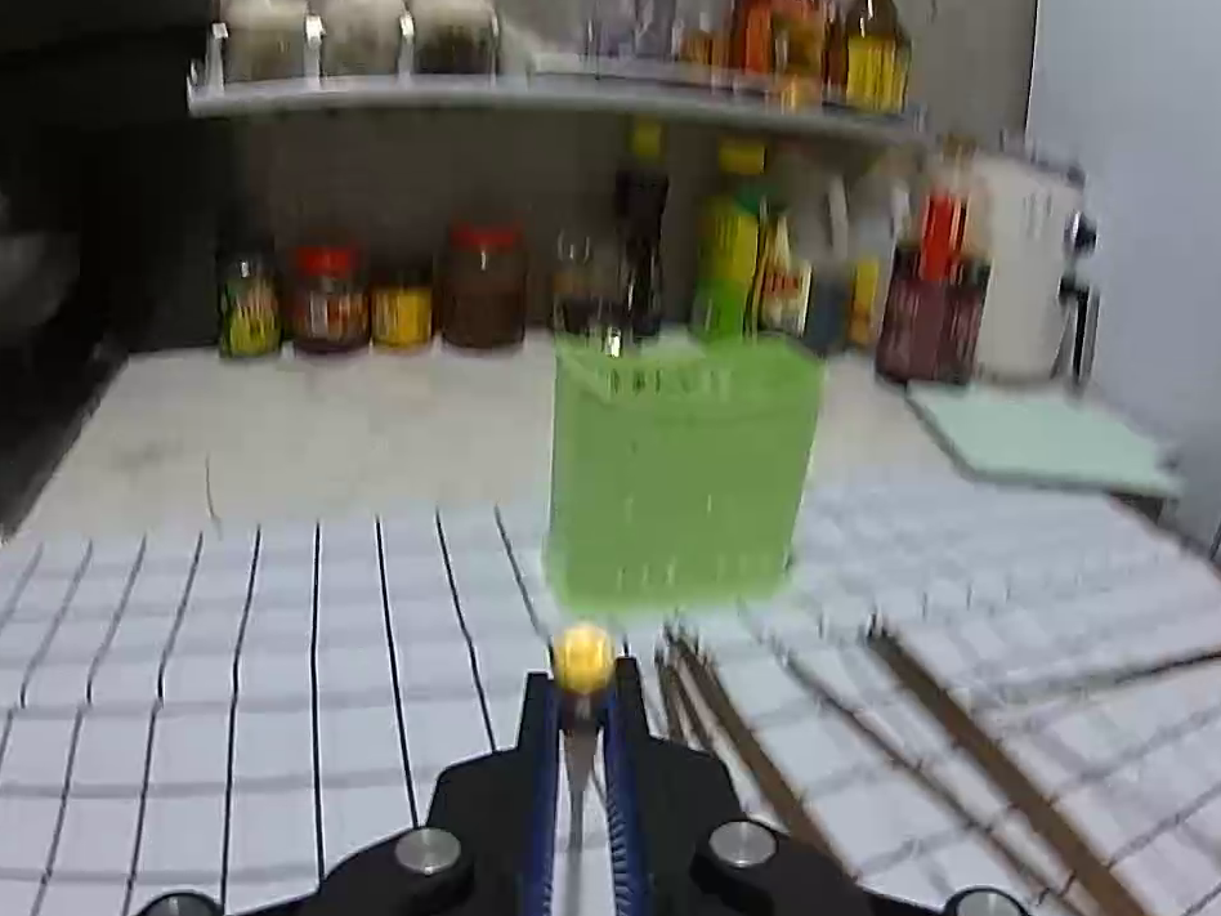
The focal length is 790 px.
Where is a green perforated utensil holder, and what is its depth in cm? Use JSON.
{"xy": [678, 447], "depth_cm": 39.3}
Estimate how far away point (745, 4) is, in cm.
74.4
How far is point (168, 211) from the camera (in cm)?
71.9
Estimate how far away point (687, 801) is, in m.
0.090
